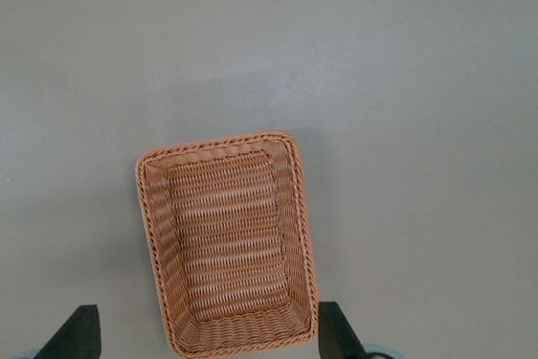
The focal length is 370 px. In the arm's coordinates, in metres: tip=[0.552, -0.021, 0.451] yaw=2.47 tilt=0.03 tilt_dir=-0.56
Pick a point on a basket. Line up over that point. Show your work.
Basket: at (224, 207)
Going straight down, the gripper lands at: (233, 179)
Gap right in the image: about -0.015 m
Gap up in the image: about -0.047 m
Image right, in the arm's axes = (cos(yaw), sin(yaw)) = (cos(2.47), sin(2.47)) = (-0.783, 0.622)
Image up, in the arm's axes = (-sin(yaw), cos(yaw)) = (-0.622, -0.783)
Move = gap right * image right + gap up * image up = -0.015 * (-0.783, 0.622) + (-0.047) * (-0.622, -0.783) = (0.041, 0.027) m
New position = tip + move = (0.552, -0.021) + (0.041, 0.027) = (0.593, 0.006) m
Distance to move = sqrt(0.041^2 + 0.027^2) = 0.049 m
Lined up already (within 0.02 m)? 0.049 >= 0.02, so no
